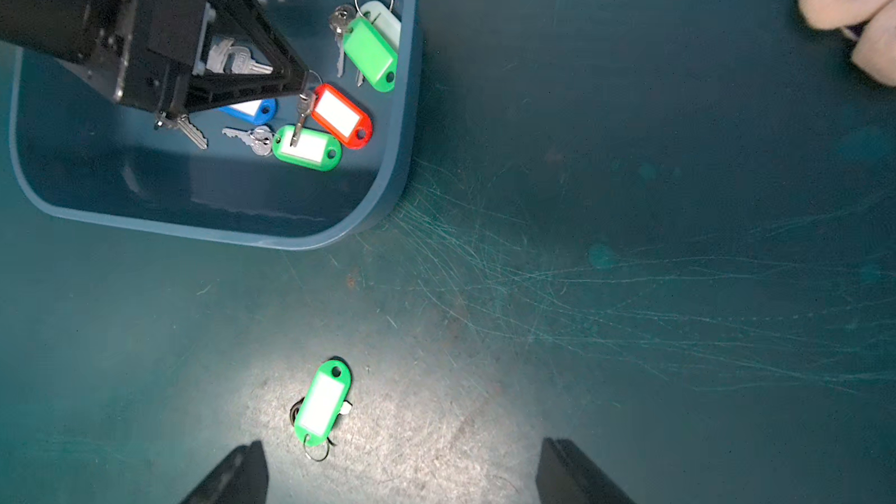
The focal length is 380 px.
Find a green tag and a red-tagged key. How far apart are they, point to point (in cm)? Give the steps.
Green tag: at (325, 399), depth ~ 23.1 cm
Red-tagged key: at (336, 112), depth ~ 23.6 cm
Difference in the image plane ~ 16.6 cm
Depth difference = 23.6 - 23.1 = 0.5 cm
Distance = sqrt(difference in the image plane**2 + depth difference**2) = sqrt(16.6**2 + 0.5**2) = 16.6 cm
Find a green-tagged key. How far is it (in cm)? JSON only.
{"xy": [318, 152], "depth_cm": 23.8}
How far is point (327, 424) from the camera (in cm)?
23.0
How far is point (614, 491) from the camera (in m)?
0.075
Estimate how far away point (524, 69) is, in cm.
21.3
